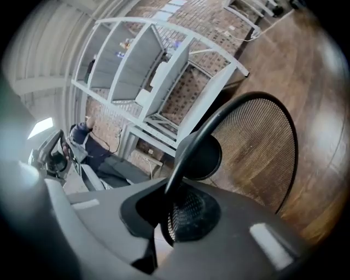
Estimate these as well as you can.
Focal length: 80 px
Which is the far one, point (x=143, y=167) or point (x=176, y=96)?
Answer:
Point (x=143, y=167) is the more distant one.
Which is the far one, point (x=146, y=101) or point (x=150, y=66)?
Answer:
Point (x=150, y=66) is the more distant one.
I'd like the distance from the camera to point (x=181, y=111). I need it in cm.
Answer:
121.7 cm, roughly.
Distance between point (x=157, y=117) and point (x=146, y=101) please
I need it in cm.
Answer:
About 61.0 cm apart.
